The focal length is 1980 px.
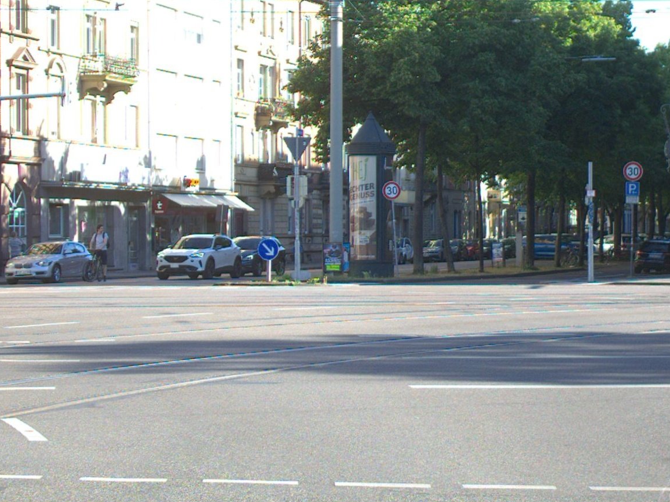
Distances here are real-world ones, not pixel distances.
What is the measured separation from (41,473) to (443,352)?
409 inches

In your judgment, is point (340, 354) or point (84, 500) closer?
point (84, 500)

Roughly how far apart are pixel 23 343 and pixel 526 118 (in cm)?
4801

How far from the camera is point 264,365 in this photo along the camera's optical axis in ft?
62.3

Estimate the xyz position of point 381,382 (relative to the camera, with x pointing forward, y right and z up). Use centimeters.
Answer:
(1737, 41, -114)

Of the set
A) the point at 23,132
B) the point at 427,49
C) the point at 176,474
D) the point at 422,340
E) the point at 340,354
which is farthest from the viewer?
the point at 23,132

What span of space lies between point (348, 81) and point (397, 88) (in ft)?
21.2

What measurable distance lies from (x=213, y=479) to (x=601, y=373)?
323 inches

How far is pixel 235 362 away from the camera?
19.6 metres

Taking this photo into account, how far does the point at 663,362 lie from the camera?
1995 centimetres

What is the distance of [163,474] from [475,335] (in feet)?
43.9

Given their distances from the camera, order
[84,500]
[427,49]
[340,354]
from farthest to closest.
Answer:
[427,49] → [340,354] → [84,500]

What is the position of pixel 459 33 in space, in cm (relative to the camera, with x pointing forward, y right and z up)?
(6850, 430, 749)

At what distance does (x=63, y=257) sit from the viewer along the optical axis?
6565 cm

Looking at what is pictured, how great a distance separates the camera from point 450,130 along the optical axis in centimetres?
7360

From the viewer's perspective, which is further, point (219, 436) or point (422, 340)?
point (422, 340)

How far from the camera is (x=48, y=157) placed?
7525 centimetres

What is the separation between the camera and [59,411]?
48.2 ft

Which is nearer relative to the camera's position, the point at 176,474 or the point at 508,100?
the point at 176,474

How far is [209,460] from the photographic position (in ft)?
39.0

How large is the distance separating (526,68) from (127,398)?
180ft

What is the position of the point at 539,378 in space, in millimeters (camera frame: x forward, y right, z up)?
(18057, 1860, -1156)

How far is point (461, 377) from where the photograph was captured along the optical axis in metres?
18.0
